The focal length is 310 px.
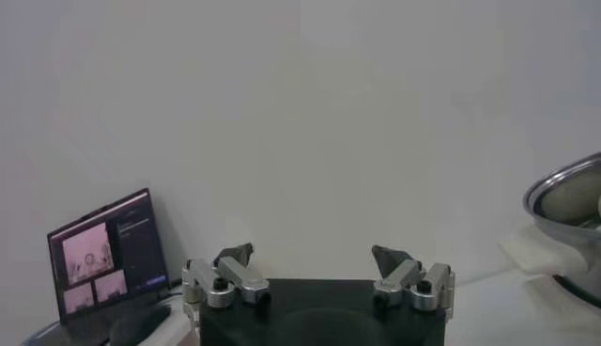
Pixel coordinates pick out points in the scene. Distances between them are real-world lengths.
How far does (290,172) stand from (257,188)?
0.087 meters

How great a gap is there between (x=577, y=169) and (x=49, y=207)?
1159 mm

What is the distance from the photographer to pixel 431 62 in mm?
602

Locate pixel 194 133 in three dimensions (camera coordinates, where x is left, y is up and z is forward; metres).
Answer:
(0.254, 0.097, 0.730)

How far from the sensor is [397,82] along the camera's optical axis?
62.0cm

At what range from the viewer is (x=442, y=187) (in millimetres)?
622

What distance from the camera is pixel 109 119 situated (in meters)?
0.778

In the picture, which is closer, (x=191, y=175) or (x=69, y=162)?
(x=191, y=175)

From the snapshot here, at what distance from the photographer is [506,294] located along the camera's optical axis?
1.785ft

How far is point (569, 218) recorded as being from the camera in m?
0.373

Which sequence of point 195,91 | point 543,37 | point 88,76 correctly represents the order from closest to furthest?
point 543,37
point 195,91
point 88,76

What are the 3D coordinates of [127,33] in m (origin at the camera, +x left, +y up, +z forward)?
(0.424, 0.341, 0.743)

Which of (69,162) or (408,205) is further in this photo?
(69,162)

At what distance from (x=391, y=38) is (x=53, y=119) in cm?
87.7

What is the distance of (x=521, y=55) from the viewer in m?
0.564

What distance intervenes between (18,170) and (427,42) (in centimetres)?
111.0

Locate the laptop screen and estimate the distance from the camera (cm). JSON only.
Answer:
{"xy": [111, 252], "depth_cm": 76.0}

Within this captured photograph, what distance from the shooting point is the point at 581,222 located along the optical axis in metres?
0.377
